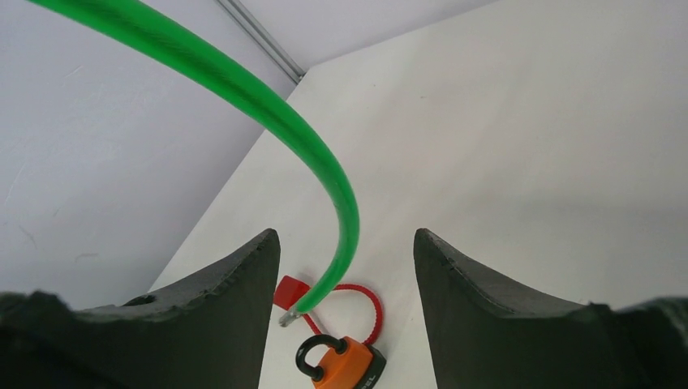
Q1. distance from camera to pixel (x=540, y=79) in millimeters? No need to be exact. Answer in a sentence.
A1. I'd estimate 341 mm.

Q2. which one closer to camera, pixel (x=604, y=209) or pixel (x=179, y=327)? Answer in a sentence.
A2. That's pixel (x=179, y=327).

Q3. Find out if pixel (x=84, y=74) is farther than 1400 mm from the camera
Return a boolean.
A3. False

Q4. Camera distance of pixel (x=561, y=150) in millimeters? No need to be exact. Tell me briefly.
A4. Looks like 280 mm.

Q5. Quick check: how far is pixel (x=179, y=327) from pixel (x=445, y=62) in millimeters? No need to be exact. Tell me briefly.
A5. Best guess: 483 mm.

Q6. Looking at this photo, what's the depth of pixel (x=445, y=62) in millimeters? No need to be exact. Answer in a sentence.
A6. It's about 470 mm away.

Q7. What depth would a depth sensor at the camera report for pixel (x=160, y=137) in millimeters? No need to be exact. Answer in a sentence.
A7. The depth is 730 mm.

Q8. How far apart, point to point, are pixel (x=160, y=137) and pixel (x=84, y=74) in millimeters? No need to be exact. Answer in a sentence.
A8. I'd say 166 mm.

